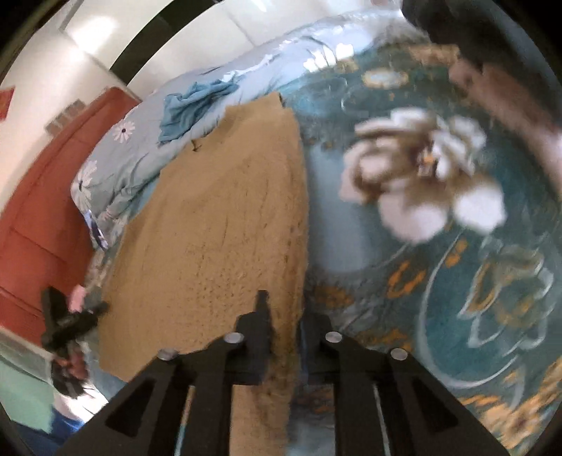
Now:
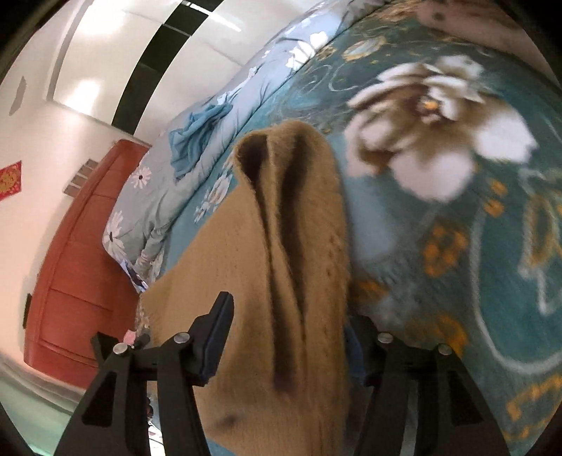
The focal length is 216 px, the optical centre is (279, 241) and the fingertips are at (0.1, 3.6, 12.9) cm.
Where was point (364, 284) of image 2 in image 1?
[332, 289]
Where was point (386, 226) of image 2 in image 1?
[363, 249]
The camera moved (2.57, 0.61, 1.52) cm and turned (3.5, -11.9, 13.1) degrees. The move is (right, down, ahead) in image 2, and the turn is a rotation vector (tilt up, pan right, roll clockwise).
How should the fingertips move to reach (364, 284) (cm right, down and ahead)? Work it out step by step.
In image 1: (332, 289)
Lens distortion: small
Without the rotation = (332, 289) rotated by (-3.5, 11.9, -13.1) degrees = (396, 288)
Disparity in x = 396 - 364 = 32 px
Pixels from centre = 396 - 279 = 117 px
Depth = (focal length * move right - pixels from centre * move ahead) / disparity = (216 * 2.57 - 117 * 1.52) / 32 = (555.12 - 177.84) / 32 = 377.28 / 32 = 11.8 cm
Right of the camera: about 4.9 cm
Down from the camera: about 2.5 cm
From the fingertips = (right, down, depth) - fingertips = (4.9, 2.5, 11.8) - (0.1, 3.6, 12.9) = (4.8, -1.1, -1.1) cm
Between the fingers? maybe
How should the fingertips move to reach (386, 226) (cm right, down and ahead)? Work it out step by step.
In image 1: (363, 249)
Lens distortion: too large to triangulate
Estimated depth: about 11.1 cm
Right of the camera: about 6.0 cm
Down from the camera: about -0.8 cm
From the fingertips = (right, down, depth) - fingertips = (6.0, -0.8, 11.1) - (0.1, 3.6, 12.9) = (5.9, -4.4, -1.8) cm
Between the fingers? no
